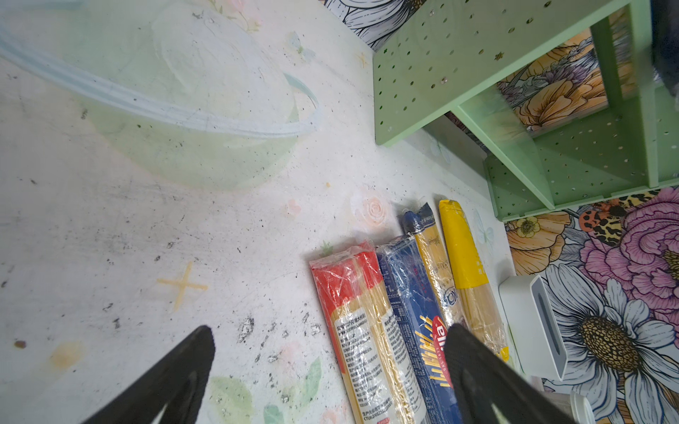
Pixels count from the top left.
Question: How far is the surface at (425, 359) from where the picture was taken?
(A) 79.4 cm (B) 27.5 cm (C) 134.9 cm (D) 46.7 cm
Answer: (B)

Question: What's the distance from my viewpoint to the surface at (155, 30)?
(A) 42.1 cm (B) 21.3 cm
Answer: (B)

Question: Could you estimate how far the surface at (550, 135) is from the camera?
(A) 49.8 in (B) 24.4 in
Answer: (B)

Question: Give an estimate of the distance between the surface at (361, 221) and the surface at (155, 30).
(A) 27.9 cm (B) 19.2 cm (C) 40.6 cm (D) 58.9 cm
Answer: (A)

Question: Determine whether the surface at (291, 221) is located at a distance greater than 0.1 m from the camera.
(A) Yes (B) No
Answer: (A)

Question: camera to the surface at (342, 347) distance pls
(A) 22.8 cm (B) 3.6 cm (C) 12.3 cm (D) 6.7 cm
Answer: (A)

